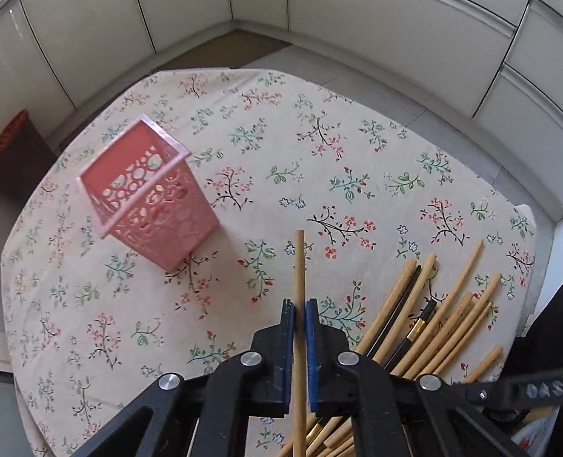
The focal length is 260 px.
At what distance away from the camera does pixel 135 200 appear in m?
0.145

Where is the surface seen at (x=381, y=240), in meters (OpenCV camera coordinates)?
(0.089, 0.010, 0.222)

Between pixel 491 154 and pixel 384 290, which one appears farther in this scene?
pixel 491 154

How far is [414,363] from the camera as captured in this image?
170 millimetres

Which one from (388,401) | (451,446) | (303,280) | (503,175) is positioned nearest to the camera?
(451,446)

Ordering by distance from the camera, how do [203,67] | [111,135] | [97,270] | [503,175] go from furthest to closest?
1. [203,67]
2. [503,175]
3. [111,135]
4. [97,270]

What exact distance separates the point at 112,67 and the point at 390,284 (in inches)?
46.52

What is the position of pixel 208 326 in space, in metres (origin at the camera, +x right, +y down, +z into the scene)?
(-0.061, 0.079, 0.200)

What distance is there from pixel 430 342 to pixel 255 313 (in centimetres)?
14.8

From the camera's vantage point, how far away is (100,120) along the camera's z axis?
32.7 centimetres

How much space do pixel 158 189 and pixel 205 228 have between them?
3.03 inches

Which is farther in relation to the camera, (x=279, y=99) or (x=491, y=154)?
(x=491, y=154)

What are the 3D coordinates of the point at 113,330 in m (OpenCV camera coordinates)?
(-0.164, 0.095, 0.201)

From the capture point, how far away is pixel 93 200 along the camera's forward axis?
0.498 ft

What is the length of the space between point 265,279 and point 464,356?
19.1cm

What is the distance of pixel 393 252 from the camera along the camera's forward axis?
21.6cm

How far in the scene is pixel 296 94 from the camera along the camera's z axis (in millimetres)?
322

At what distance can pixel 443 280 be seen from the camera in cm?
20.0

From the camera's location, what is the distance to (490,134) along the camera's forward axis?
1.748 ft

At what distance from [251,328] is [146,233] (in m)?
0.109

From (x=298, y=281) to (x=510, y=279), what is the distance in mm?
234

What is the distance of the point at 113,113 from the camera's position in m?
0.332

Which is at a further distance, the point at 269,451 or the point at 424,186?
the point at 424,186
